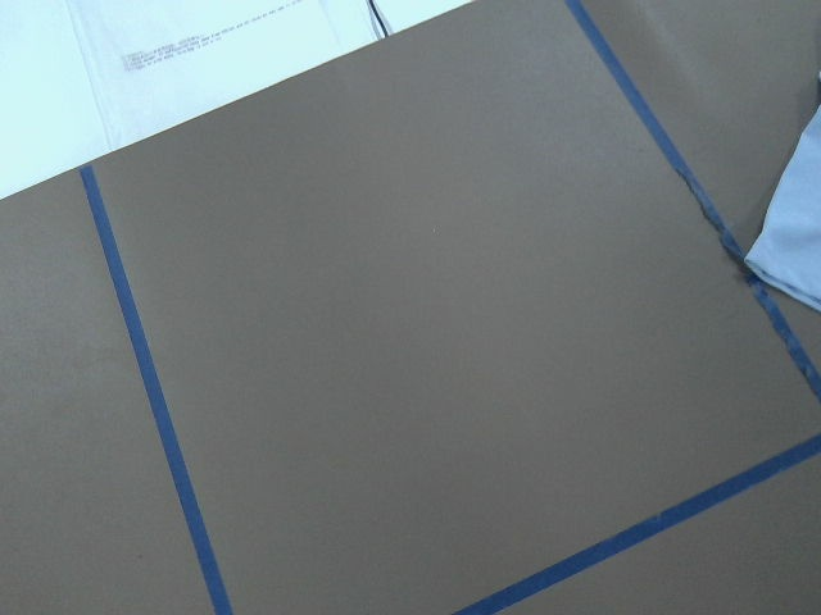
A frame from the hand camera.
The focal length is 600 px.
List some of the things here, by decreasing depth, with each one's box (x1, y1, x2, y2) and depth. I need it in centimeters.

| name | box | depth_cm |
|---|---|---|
| white paper sheet | [0, 0, 468, 199] | 62.0 |
| light blue cloth | [745, 109, 821, 311] | 42.7 |

